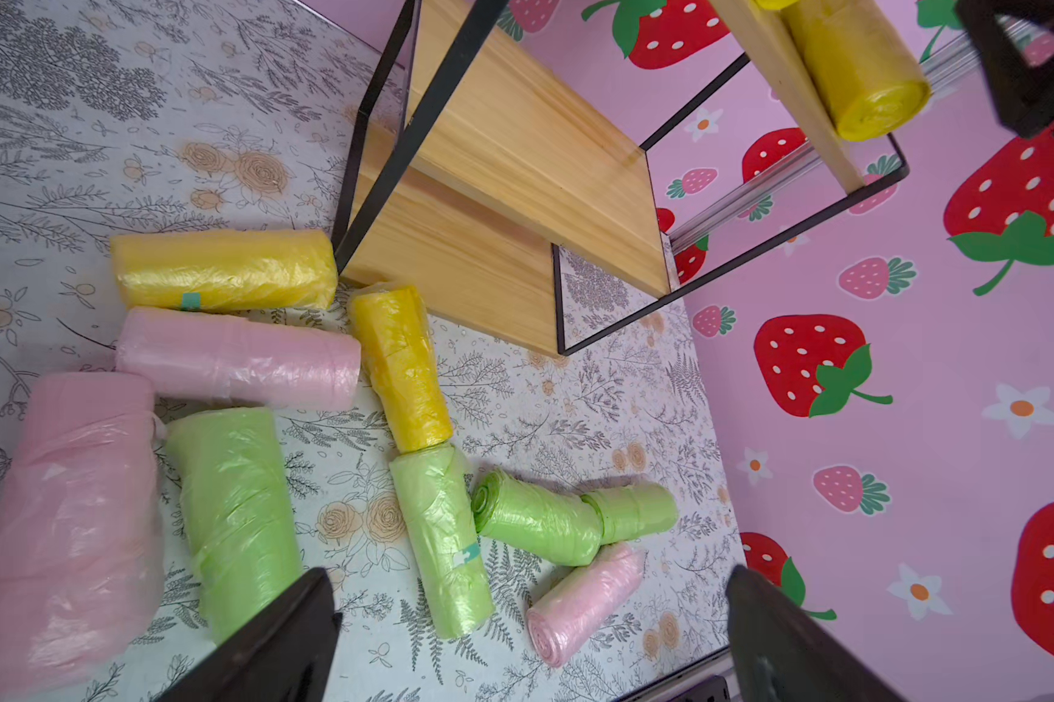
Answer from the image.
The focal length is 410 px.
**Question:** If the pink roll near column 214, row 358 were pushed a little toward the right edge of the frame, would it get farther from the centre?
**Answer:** no

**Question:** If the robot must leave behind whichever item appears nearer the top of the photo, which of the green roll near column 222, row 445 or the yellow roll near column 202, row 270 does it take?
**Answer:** the green roll

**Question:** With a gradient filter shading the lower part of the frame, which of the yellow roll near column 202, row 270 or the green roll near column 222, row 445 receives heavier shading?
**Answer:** the green roll

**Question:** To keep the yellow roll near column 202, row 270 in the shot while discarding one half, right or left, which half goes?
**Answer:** right

